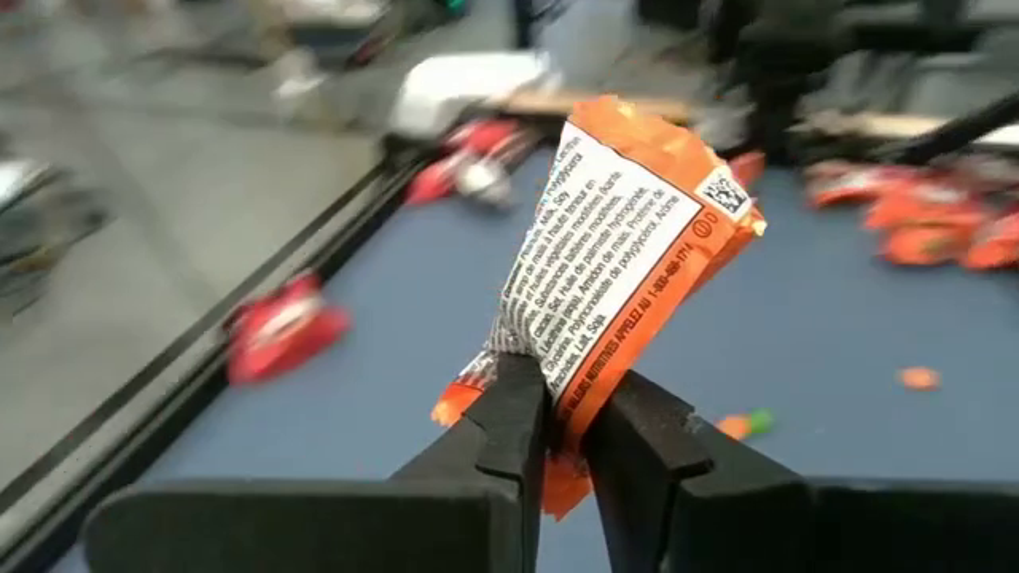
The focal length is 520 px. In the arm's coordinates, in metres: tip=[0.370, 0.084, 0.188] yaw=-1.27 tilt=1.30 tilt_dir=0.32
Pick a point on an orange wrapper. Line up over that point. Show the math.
Orange wrapper: at (648, 217)
Where the gripper would land: (561, 381)
Error right in the picture: about 0.014 m
Error up in the picture: about -0.004 m
Picture right, in the arm's axes = (cos(yaw), sin(yaw)) = (cos(-1.27), sin(-1.27)) = (0.296, -0.955)
Picture up, in the arm's axes = (-sin(yaw), cos(yaw)) = (0.955, 0.296)
Move = error right * picture right + error up * picture up = 0.014 * (0.296, -0.955) + (-0.004) * (0.955, 0.296) = (0.000, -0.015) m
Target = tip + move = (0.370, 0.084) + (0.000, -0.015) = (0.370, 0.069) m
Distance to move = sqrt(0.000^2 + (-0.015)^2) = 0.015 m
Lined up already (within 0.02 m)? 0.015 < 0.02, so yes
